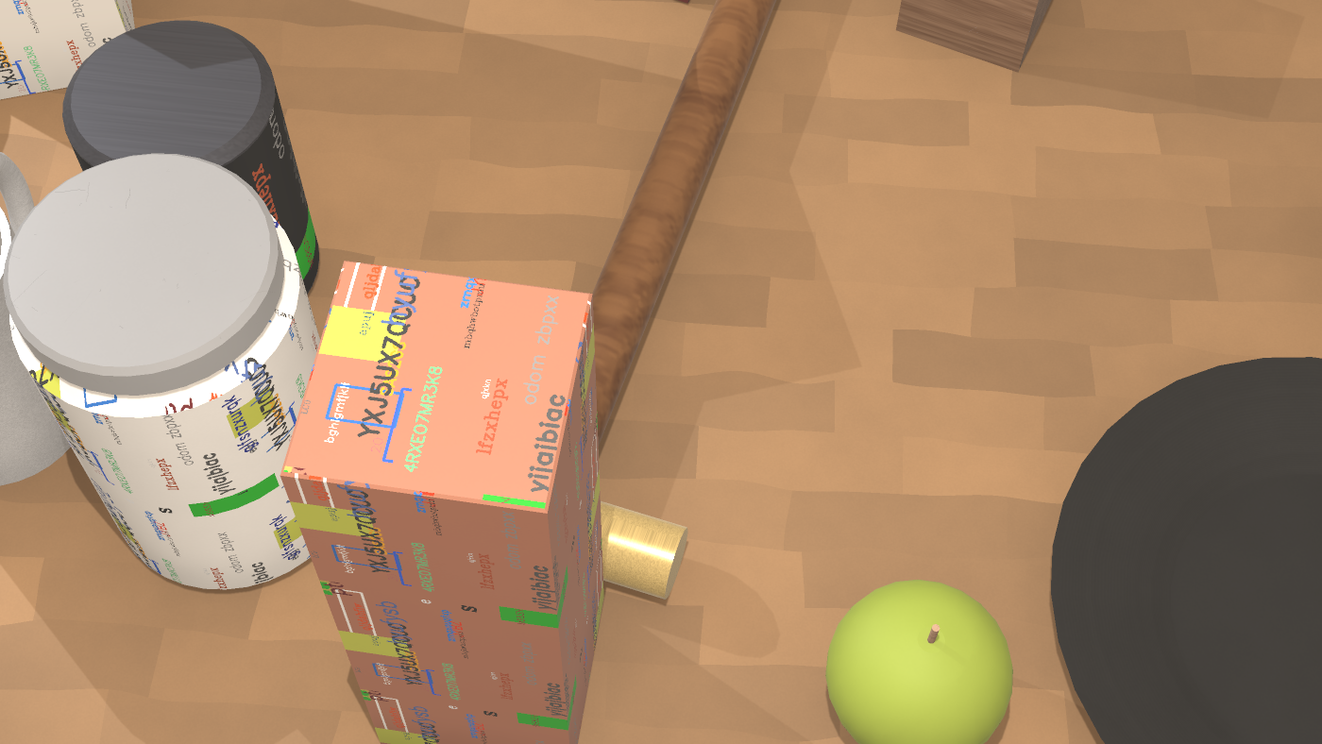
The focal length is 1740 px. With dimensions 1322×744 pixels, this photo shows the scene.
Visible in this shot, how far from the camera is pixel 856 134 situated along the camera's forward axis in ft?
2.442

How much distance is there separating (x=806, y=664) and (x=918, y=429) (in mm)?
107

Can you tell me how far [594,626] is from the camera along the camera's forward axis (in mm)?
605

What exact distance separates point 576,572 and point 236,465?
12.1cm

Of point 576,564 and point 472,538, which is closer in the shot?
point 472,538

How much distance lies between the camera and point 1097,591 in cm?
62.2

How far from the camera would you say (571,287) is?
27.62 inches

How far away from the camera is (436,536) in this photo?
447 mm

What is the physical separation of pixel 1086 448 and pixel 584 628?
21.8 centimetres

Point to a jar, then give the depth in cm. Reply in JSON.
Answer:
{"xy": [171, 358], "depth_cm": 50.5}

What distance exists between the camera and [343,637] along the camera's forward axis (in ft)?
1.704

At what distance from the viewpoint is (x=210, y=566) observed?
60.8cm

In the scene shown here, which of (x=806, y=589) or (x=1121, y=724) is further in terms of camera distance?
(x=806, y=589)

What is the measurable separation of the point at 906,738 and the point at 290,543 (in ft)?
0.736

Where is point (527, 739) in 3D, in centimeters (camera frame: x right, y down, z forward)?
(-4.4, 12.1, 57.4)

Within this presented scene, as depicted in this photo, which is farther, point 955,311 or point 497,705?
point 955,311

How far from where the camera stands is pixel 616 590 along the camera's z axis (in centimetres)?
63.3

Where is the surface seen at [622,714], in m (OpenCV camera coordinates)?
(-0.013, 0.120, 0.609)
